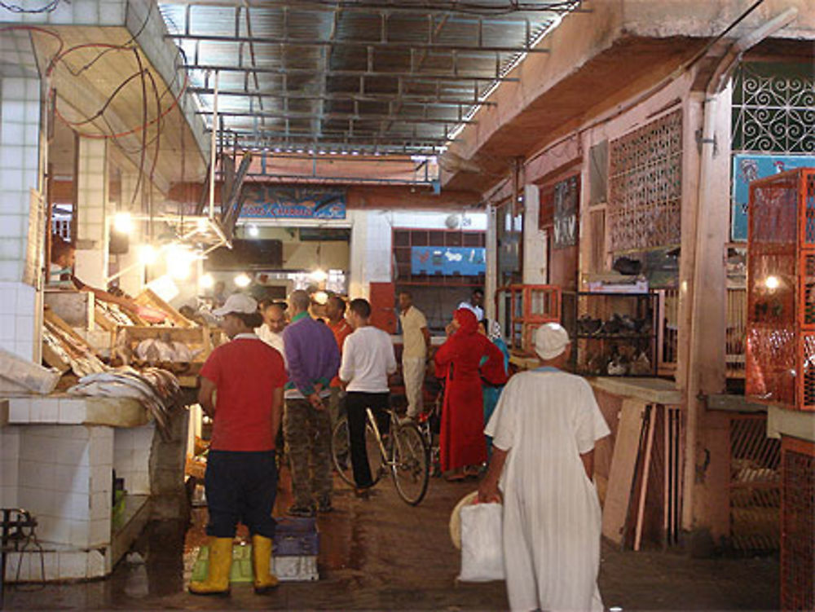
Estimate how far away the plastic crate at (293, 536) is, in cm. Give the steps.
Endpoints: (273, 539), (319, 539)
Actual size: about 30.7 cm
Apparent size = 319 - 273 = 46 px
Focal length: about 950 px
Distance = focal length * actual size / apparent size = 950 * 30.7 / 46 = 634.0 cm
